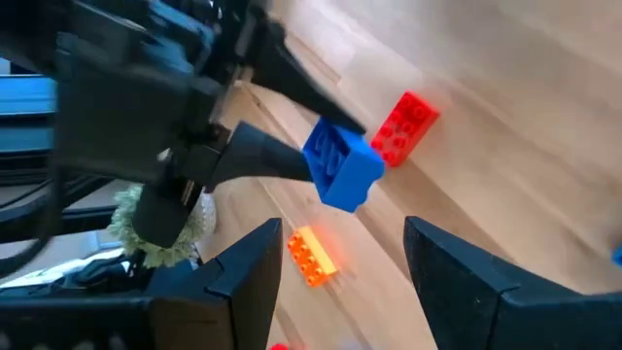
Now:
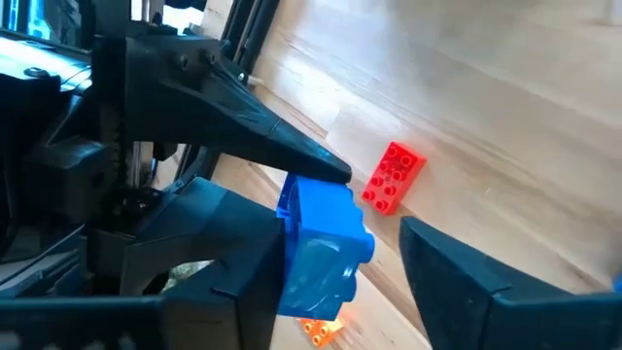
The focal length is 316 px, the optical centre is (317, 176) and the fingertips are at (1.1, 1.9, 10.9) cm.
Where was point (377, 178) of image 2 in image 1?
[387, 128]
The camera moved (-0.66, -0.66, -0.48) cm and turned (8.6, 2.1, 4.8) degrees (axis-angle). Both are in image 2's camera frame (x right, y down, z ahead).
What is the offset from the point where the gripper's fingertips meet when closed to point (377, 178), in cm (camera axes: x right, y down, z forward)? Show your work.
Match in image 1: (387, 128)
Lens distortion: small
Corrected for the turn = (387, 128) rotated by (-8.6, -2.1, -4.8) degrees = (372, 171)
Shift in y = 171 - 178 = -7 px, too small to triangulate
Depth by eye ≈ 29.4 cm
Right of the camera = (x - centre x) · depth / focal length = (377 - 317) · 29.4 / 316 = 5.6 cm
Down from the camera = (y - centre y) · depth / focal length = (178 - 176) · 29.4 / 316 = 0.2 cm
Offset = (right, down, depth) - fingertips = (5.6, 0.2, 29.4) - (1.1, 1.9, 10.9) = (4.5, -1.7, 18.5) cm
If I closed now, would that point be between the fingertips? no
